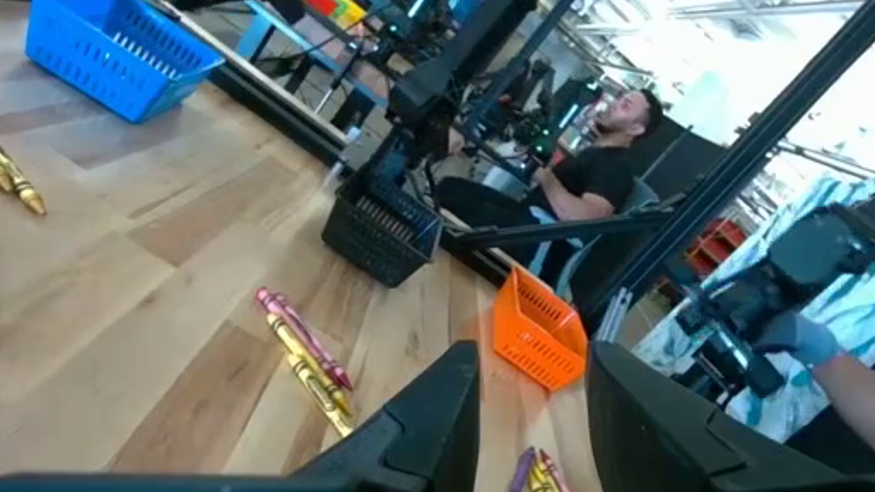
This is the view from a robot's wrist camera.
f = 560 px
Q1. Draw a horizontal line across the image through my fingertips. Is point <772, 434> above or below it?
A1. Below

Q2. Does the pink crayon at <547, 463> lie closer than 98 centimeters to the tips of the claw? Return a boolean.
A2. True

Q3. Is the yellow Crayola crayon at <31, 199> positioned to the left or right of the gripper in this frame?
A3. Left

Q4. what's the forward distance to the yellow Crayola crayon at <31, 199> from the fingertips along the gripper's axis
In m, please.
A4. 0.219 meters

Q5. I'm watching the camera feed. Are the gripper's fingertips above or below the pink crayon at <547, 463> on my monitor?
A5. Above

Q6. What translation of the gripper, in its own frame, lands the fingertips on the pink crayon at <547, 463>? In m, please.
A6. 0.039 meters right / 0.265 meters down / 0.299 meters forward

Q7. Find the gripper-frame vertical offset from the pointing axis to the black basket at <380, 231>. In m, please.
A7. 0.088 meters down

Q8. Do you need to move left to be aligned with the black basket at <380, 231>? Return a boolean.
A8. True

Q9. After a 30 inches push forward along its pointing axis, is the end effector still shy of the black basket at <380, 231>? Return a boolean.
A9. False

